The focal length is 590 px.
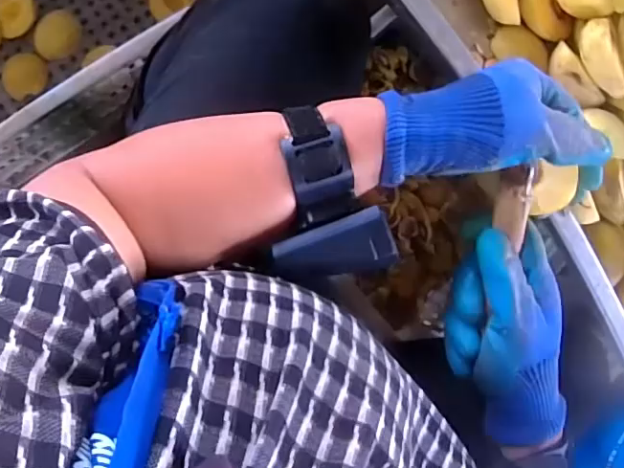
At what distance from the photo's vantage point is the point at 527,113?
1.069 ft

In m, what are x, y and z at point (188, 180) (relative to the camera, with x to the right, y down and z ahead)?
(-0.068, -0.029, 0.318)

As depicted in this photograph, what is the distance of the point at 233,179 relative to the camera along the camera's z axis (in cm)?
32.4

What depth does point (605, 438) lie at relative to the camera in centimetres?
68.8

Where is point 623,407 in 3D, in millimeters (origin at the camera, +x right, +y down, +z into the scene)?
(416, 234, 673)

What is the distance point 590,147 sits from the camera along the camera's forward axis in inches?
13.01

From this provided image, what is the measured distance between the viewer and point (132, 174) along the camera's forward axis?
31.3 centimetres

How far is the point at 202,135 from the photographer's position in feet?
1.055

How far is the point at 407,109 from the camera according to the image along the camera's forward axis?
33.4 centimetres

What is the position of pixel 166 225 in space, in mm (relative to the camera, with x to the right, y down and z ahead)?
(-81, -4, 322)

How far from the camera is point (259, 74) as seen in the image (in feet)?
1.409

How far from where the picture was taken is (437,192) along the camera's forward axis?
0.838m
